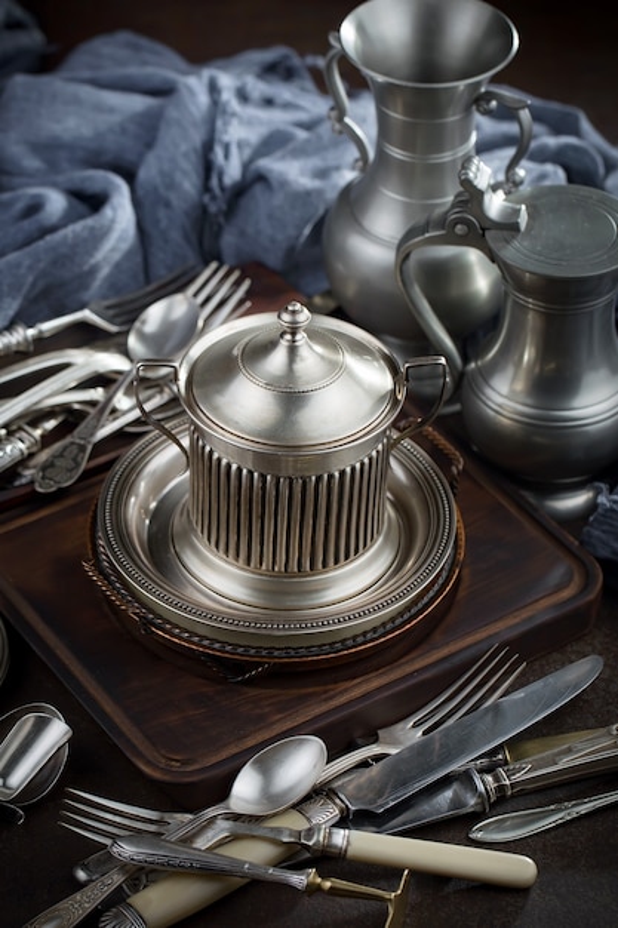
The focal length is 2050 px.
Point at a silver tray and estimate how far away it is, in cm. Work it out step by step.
Location: (270, 599)
Opposite edges: (95, 552), (451, 572)
Span in the image = sqrt((451 - 95)**2 + (572 - 552)**2) = 357 px
True span ~ 17.2 cm
Depth = focal length * true span / span in the image = 2050 * 17.2 / 357 = 98.8 cm
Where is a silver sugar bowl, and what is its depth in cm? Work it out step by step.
Location: (289, 441)
Opposite edges: (260, 571), (322, 319)
Span in the image = sqrt((322 - 260)**2 + (571 - 319)**2) = 260 px
True span ~ 12.1 cm
Depth = focal length * true span / span in the image = 2050 * 12.1 / 260 = 95.4 cm
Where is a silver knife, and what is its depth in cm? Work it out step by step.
Location: (458, 740)
Opposite edges: (343, 805), (600, 666)
Span in the image = sqrt((600 - 343)**2 + (805 - 666)**2) = 292 px
True span ~ 13.4 cm
Depth = focal length * true span / span in the image = 2050 * 13.4 / 292 = 94.1 cm
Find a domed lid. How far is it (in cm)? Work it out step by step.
Location: (289, 381)
Opposite edges: (180, 378), (402, 384)
Span in the image = sqrt((402 - 180)**2 + (384 - 378)**2) = 222 px
True span ~ 10.3 cm
Depth = focal length * true span / span in the image = 2050 * 10.3 / 222 = 95.1 cm
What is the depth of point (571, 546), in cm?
102.9
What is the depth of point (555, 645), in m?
1.008
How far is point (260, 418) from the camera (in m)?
0.939
